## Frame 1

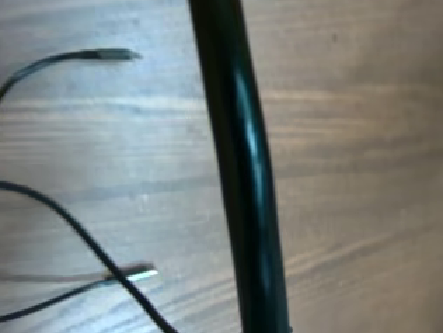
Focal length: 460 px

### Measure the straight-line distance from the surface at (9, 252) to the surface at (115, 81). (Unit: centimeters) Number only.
15.7

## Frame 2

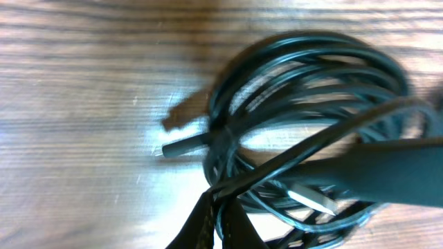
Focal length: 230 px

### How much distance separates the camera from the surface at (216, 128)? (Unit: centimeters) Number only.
11.8

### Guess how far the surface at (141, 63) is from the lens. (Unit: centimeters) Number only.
9.9

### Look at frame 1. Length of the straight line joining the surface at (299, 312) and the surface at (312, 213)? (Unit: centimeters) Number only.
10.8

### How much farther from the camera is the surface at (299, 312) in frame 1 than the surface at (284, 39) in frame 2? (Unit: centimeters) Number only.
37.0

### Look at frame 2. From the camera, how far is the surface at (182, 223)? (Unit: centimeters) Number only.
16.7

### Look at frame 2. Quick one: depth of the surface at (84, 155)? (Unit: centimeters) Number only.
12.6

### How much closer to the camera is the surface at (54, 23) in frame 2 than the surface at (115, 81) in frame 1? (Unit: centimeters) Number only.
29.3

